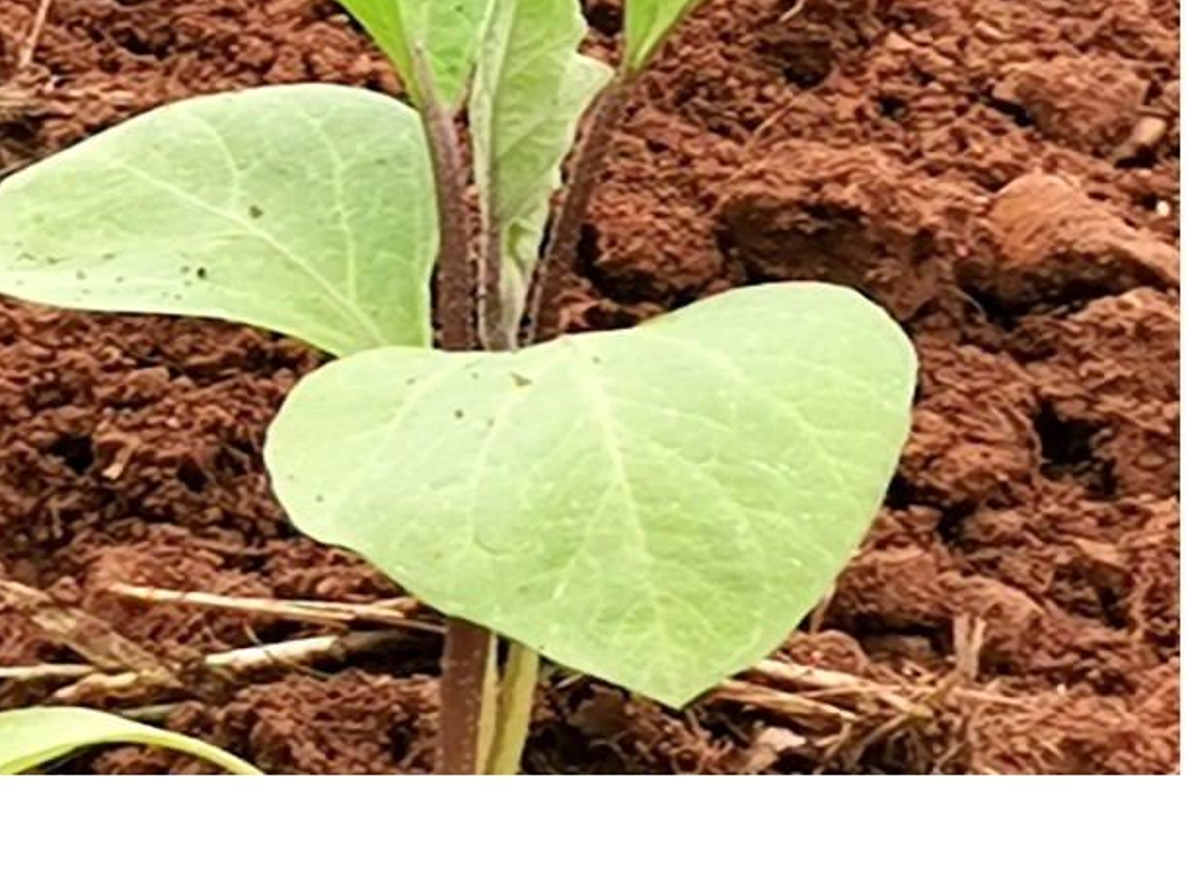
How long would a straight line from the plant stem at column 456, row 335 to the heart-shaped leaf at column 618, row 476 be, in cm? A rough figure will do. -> 6
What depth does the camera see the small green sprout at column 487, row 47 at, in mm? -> 475
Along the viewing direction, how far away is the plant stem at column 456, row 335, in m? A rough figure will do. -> 0.48
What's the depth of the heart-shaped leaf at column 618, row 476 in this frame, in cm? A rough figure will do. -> 43
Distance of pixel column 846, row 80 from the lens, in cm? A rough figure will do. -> 59
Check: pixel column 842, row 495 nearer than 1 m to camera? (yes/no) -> Yes.
